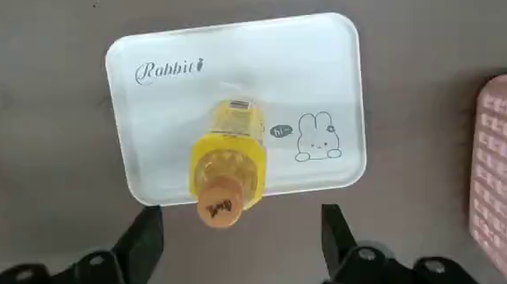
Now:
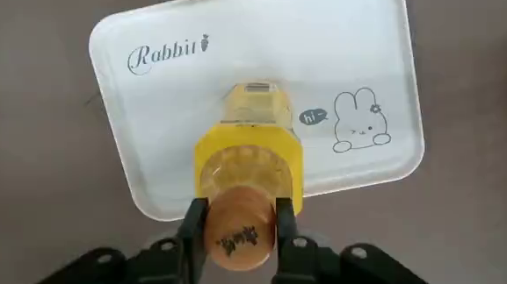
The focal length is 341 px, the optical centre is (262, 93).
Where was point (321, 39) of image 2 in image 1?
[291, 71]
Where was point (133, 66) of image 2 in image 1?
[139, 77]
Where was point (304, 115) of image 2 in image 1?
[274, 129]
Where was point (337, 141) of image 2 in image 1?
[299, 152]
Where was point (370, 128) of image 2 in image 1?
[325, 144]
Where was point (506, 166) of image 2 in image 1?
[429, 183]
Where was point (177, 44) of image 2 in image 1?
[178, 63]
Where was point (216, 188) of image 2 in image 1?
[205, 177]
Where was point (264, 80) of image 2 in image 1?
[244, 99]
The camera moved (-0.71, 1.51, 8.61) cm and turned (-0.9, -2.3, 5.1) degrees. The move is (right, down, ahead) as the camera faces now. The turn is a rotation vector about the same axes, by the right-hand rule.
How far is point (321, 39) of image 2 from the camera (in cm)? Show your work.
Same point in image 1: (291, 71)
Lens distortion: small
Without the rotation = (291, 71) rotated by (0.9, 2.3, -5.1) degrees = (303, 62)
Disparity in y = 62 - 39 = 23 px
Pixels from centre = 62 - 93 = -31 px
Depth = (focal length * move down - pixels from centre * move ahead) / disparity = (341 * 1.51 - (-31) * 8.61) / 23 = (514.91 - (-266.91)) / 23 = 781.82 / 23 = 34.0 cm
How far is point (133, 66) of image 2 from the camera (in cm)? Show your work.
Same point in image 1: (139, 77)
Lens distortion: small
Without the rotation = (139, 77) rotated by (0.9, 2.3, -5.1) degrees = (153, 82)
Disparity in x = 153 - 133 = 20 px
Pixels from centre = 153 - 262 = -109 px
Depth = (focal length * move right - pixels from centre * move ahead) / disparity = (341 * (-0.71) - (-109) * 8.61) / 20 = (-242.11 - (-938.49)) / 20 = 696.38 / 20 = 34.8 cm
